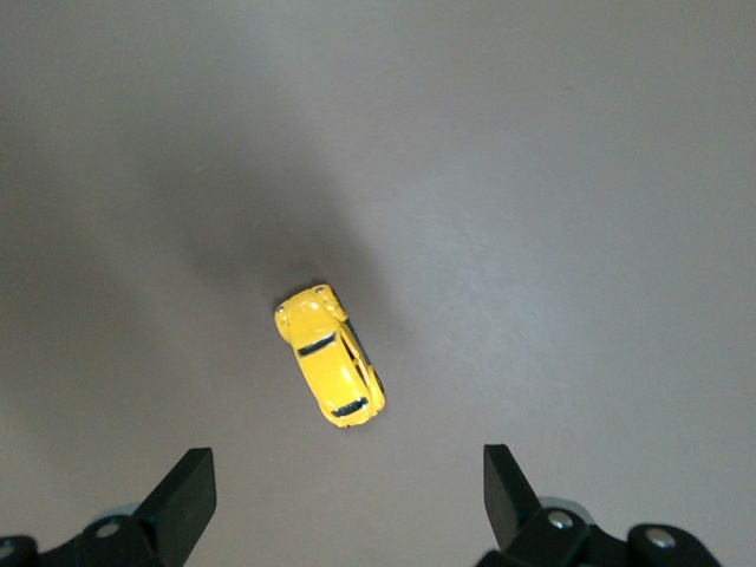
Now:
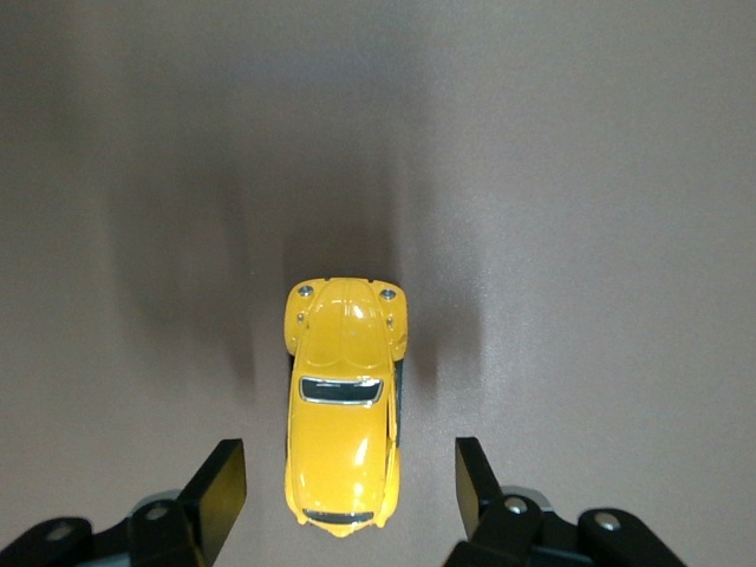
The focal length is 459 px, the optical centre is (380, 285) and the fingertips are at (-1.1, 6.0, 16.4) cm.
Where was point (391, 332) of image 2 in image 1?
[328, 306]
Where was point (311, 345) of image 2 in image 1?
[295, 332]
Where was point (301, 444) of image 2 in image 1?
[313, 379]
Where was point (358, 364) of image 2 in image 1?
[320, 329]
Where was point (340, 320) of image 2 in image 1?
[302, 313]
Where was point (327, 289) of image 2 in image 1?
[290, 303]
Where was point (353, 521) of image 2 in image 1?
[361, 406]
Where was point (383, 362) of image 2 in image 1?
[331, 322]
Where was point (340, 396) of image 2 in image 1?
[318, 347]
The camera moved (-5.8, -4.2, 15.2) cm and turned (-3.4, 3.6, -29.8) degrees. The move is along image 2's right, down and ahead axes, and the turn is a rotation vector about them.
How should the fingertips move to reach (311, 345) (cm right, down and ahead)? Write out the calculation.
Match in image 1: (295, 332)
Lens distortion: small
Corrected for the turn = (295, 332) rotated by (3.4, -3.6, 29.8) degrees = (261, 250)
Parallax in y = 250 − 345 = -95 px
Pixels from centre = 250 − 285 = -35 px
Depth = (focal length × move down − pixels from centre × move ahead) / parallax = (459 × (-4.2) − (-35) × 15.2) / (-95) = (-1927.8 − (-532)) / (-95) = -1395.8 / (-95) = 14.7 cm
Right of the camera = (x − centre x) × depth / focal length = (311 − 380) × 14.7 / 459 = -2.2 cm
Down from the camera = (y − centre y) × depth / focal length = (345 − 285) × 14.7 / 459 = 1.9 cm
Offset = (right, down, depth) − fingertips = (-2.2, 1.9, 14.7) − (-1.1, 6.0, 16.4) = (-1.1, -4.1, -1.7) cm
Would closing now pinch that exact spot? no
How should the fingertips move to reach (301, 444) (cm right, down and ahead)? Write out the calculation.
Match in image 1: (313, 379)
Lens distortion: small
Corrected for the turn = (313, 379) rotated by (3.4, -3.6, 29.8) degrees = (254, 300)
Parallax in y = 300 − 444 = -144 px
Pixels from centre = 300 − 285 = 15 px
Depth = (focal length × move down − pixels from centre × move ahead) / parallax = (459 × (-4.2) − 15 × 15.2) / (-144) = (-1927.8 − 228) / (-144) = -2155.8 / (-144) = 15.0 cm
Right of the camera = (x − centre x) × depth / focal length = (301 − 380) × 15.0 / 459 = -2.6 cm
Down from the camera = (y − centre y) × depth / focal length = (444 − 285) × 15.0 / 459 = 5.2 cm
Offset = (right, down, depth) − fingertips = (-2.6, 5.2, 15.0) − (-1.1, 6.0, 16.4) = (-1.5, -0.8, -1.4) cm
Would closing now pinch that exact spot? yes
